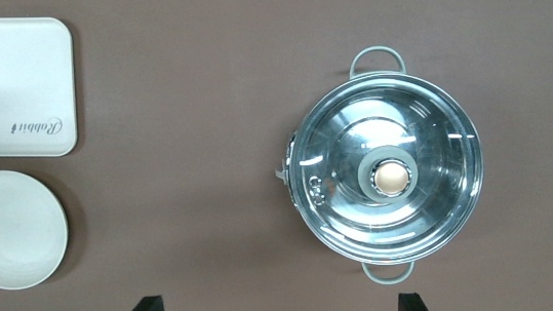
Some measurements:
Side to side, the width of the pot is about 0.243 meters.
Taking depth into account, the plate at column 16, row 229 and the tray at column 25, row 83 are 0.244 meters apart.
